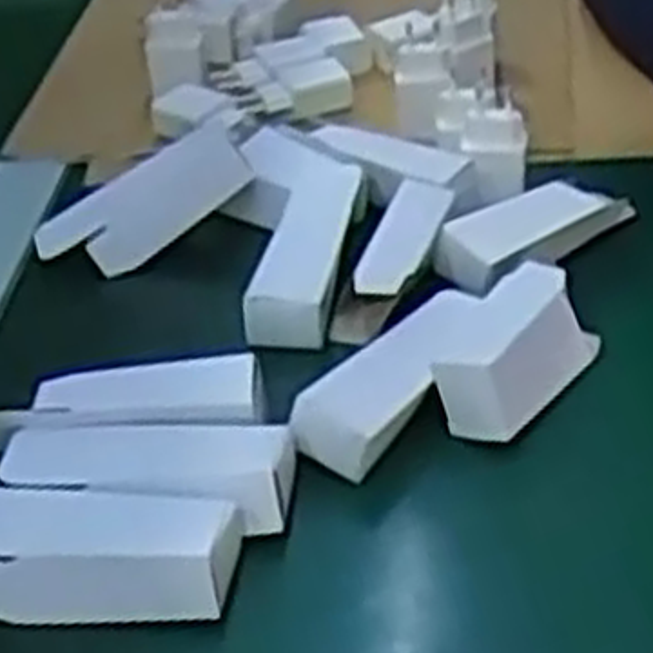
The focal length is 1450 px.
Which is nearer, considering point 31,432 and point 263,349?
point 31,432

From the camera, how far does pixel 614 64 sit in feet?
3.34

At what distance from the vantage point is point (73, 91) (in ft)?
3.71

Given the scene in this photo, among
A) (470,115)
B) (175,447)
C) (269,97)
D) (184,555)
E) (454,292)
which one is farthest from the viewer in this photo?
(269,97)

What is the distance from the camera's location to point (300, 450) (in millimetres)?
699

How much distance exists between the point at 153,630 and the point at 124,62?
2.005 feet

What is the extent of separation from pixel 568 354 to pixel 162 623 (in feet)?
0.83

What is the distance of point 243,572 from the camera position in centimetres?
66.4

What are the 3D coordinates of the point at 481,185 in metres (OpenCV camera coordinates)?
(0.091, -0.082, 0.845)

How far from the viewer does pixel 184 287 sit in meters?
0.88

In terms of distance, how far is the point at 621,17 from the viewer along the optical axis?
1.02m

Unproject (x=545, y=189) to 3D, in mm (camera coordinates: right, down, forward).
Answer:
(129, -81, 855)

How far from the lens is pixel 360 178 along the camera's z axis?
0.87 metres

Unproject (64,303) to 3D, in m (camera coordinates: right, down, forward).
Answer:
(-0.155, -0.014, 0.854)

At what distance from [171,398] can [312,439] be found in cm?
7.3

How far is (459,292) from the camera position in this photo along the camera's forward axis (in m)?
0.77

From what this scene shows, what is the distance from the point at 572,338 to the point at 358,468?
0.14 m

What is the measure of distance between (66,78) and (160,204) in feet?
0.95

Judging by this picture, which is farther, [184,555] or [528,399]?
[528,399]

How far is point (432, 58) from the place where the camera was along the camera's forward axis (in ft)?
3.06

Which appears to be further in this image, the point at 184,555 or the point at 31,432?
the point at 31,432

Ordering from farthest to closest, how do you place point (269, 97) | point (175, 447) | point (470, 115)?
point (269, 97) > point (470, 115) > point (175, 447)
